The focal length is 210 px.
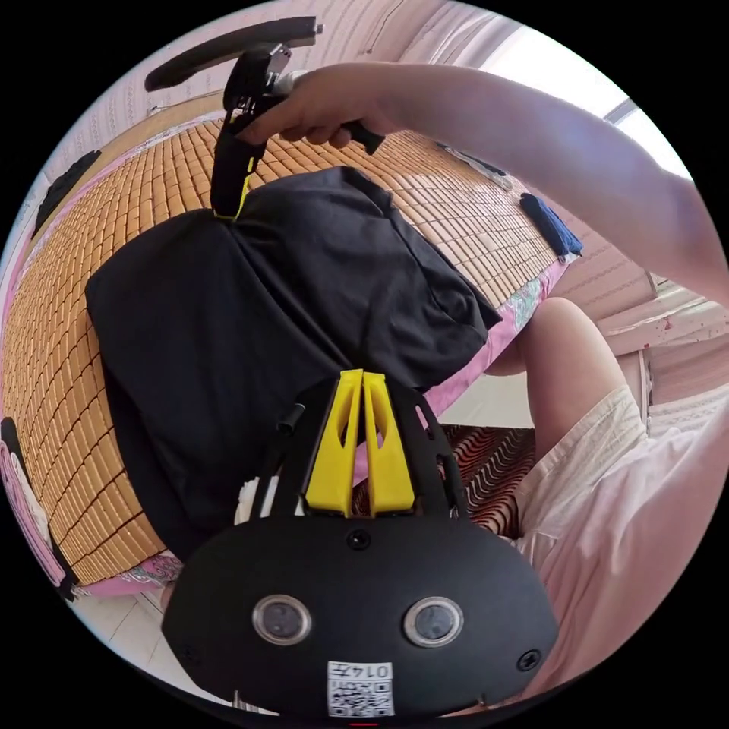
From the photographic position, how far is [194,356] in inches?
4.33

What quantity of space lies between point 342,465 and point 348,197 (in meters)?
0.22

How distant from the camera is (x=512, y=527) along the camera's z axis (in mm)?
177

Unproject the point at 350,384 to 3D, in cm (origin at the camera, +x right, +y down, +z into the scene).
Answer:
(-0.8, 0.6, 11.0)

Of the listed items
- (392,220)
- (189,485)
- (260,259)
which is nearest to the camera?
(189,485)

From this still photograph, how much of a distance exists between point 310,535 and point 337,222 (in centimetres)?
20.1

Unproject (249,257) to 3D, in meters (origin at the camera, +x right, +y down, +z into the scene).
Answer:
(-0.086, -0.084, 0.131)

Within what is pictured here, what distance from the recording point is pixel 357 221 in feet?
0.54

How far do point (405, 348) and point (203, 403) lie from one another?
0.14 meters

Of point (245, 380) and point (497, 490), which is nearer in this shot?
point (245, 380)

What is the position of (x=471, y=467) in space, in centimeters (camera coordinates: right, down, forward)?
(16.0, 14.5, 28.7)

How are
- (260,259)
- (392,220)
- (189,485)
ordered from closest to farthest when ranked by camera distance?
(189,485) → (260,259) → (392,220)

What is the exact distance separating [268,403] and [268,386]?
10mm

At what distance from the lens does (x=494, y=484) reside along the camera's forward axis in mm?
234

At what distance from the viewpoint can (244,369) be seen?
0.12 m

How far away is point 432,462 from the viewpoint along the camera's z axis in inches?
2.83

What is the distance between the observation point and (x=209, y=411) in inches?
4.29

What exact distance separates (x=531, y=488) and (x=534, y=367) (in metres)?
0.19

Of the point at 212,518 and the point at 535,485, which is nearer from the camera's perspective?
the point at 212,518

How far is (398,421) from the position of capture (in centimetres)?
9.0

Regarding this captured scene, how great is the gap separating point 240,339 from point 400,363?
0.368 feet

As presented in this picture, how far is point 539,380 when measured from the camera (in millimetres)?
262

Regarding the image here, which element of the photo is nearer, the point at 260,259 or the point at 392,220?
the point at 260,259
